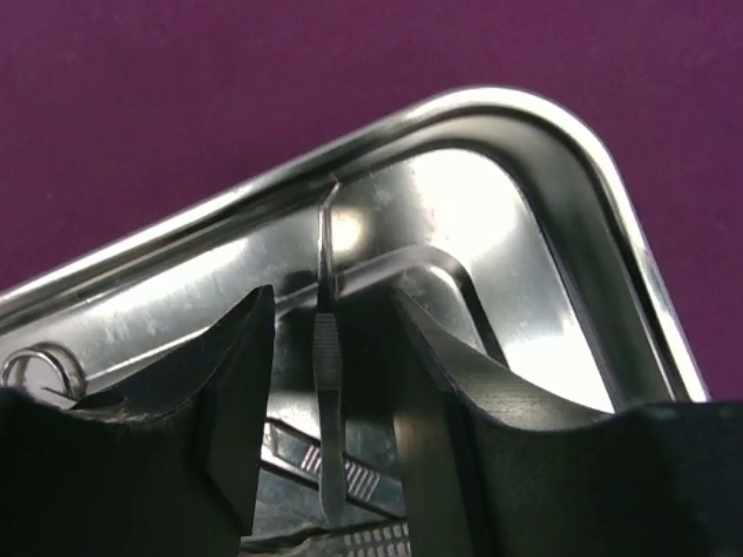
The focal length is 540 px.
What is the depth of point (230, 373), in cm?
8.8
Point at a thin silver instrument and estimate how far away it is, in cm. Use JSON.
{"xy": [326, 340], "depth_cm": 15.9}
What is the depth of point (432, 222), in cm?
15.8
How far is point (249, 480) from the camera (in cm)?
10.7
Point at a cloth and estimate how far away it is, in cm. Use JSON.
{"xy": [99, 61], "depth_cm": 16.2}
